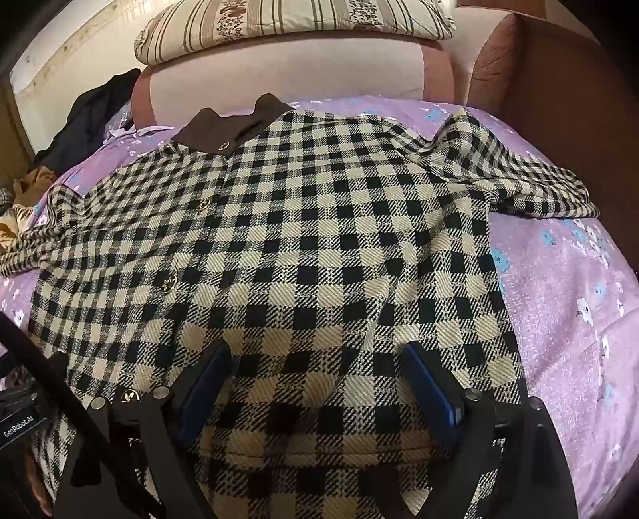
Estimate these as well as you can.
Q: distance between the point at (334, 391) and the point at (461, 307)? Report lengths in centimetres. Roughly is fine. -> 9 centimetres
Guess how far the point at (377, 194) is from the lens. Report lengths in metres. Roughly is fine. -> 0.18 metres
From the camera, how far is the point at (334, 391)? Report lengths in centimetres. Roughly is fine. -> 10 centimetres
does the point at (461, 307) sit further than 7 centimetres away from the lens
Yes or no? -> yes
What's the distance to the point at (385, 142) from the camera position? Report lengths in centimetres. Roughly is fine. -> 22 centimetres
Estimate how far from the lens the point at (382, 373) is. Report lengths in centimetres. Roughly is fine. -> 11 centimetres
